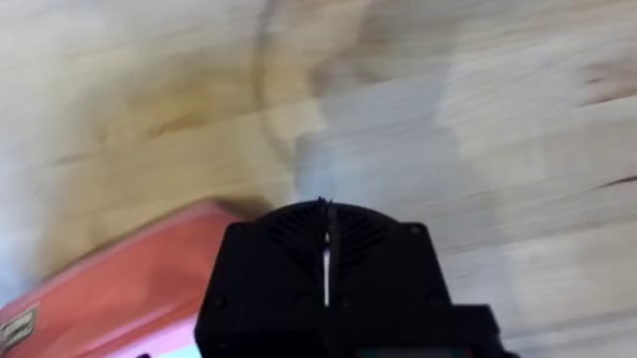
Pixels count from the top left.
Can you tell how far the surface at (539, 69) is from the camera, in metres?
It's 0.231 metres away.
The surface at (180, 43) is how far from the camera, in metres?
About 0.239 metres from the camera.
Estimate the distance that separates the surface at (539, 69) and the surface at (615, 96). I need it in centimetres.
5.4 centimetres or so.
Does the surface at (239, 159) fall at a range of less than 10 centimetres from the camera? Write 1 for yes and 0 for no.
0
